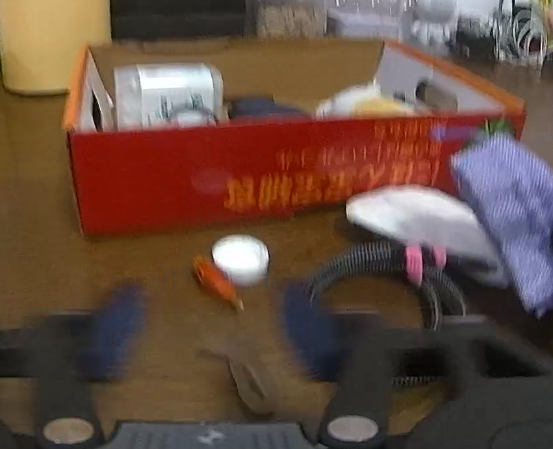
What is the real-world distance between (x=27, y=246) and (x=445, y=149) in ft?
0.919

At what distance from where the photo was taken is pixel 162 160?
25.8cm

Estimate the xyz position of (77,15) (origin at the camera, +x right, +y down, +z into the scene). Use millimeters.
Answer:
(-215, -227, 463)

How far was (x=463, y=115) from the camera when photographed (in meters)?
0.309

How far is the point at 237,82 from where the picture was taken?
1.576 ft

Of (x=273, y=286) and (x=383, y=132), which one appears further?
(x=383, y=132)

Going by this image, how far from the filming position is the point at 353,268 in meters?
0.260

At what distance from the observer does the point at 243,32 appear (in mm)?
645

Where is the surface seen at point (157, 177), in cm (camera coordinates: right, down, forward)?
(-6.6, -2.6, 26.4)

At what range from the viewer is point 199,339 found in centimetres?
22.3

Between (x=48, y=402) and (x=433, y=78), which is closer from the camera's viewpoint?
(x=48, y=402)

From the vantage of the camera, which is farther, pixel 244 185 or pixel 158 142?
pixel 244 185

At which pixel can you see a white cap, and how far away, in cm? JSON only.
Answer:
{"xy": [241, 255], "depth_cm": 26.4}

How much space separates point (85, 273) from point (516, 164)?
233 mm

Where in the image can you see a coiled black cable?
[378,275]

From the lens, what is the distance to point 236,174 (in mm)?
278

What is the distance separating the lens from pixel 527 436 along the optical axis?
5.8cm

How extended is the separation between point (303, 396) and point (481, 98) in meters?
0.300

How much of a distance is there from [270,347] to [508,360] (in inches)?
5.84
